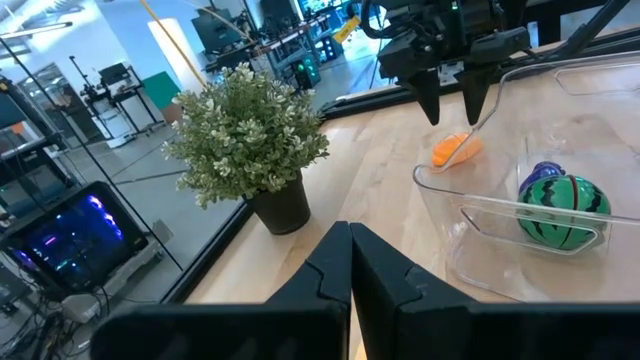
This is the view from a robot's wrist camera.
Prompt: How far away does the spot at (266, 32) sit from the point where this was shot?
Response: 14.9 feet

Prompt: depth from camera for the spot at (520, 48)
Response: 1.1 feet

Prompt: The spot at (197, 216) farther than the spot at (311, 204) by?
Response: 7.3 feet

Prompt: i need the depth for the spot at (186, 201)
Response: 10.1 feet

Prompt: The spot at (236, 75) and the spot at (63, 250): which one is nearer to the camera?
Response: the spot at (236, 75)

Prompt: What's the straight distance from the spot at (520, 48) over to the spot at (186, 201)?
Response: 10.4 feet

